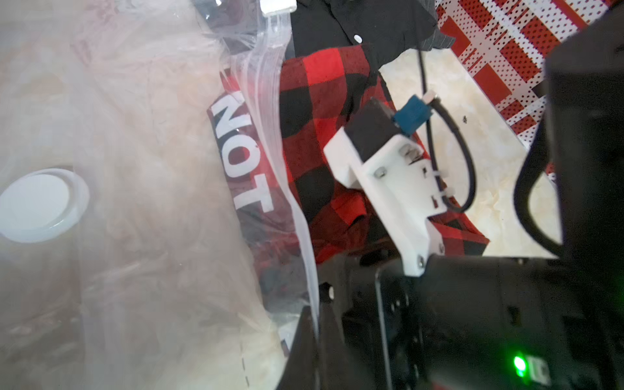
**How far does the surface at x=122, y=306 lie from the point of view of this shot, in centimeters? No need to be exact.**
16

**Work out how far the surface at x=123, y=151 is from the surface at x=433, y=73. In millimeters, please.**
403

